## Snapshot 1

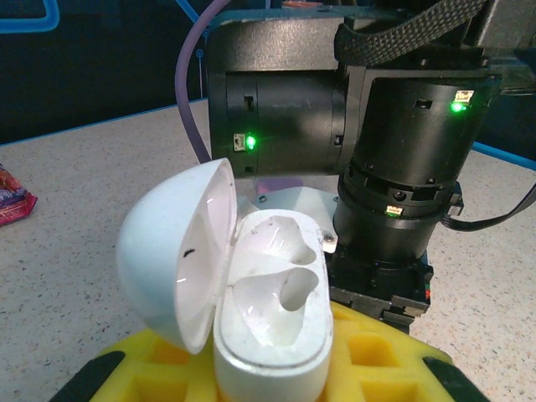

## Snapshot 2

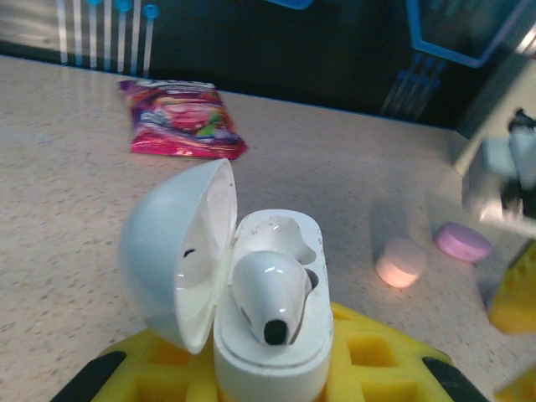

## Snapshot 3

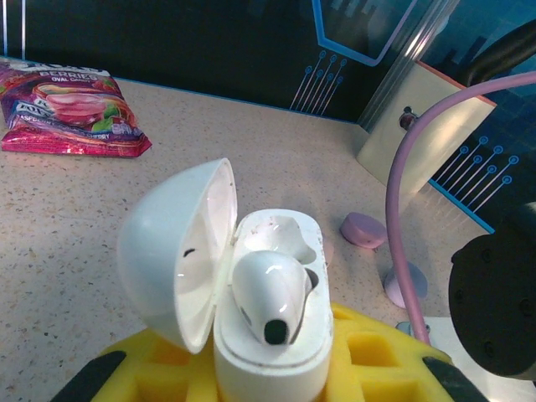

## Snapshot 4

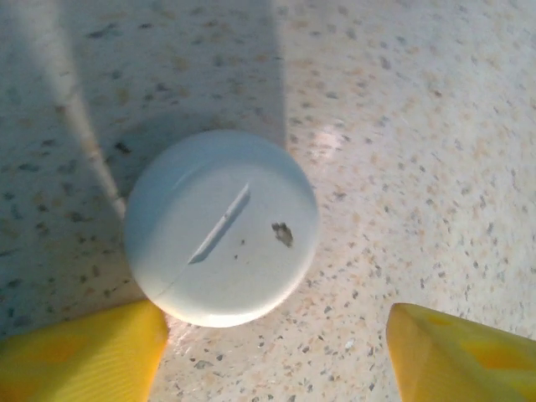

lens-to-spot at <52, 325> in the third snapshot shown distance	19.3 centimetres
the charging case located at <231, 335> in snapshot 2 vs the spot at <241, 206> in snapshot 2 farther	the spot at <241, 206> in snapshot 2
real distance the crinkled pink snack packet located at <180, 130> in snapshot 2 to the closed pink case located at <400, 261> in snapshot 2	26.3 centimetres
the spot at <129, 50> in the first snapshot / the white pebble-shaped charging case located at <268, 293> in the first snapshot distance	65.2 centimetres
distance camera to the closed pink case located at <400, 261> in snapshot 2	29.6 centimetres
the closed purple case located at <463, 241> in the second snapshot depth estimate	36.1 centimetres
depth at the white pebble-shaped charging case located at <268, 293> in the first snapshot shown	6.1 centimetres
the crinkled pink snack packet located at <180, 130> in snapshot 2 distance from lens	35.9 centimetres
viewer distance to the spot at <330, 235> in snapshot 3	39.7 centimetres
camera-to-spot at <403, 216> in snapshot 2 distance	41.0 centimetres
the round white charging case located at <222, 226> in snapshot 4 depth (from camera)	7.4 centimetres
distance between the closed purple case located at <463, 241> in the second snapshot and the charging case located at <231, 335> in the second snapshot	38.3 centimetres
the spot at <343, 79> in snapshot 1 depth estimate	12.2 centimetres
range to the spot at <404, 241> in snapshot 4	12.8 centimetres
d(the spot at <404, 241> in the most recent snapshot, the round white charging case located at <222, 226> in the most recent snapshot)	8.4 centimetres
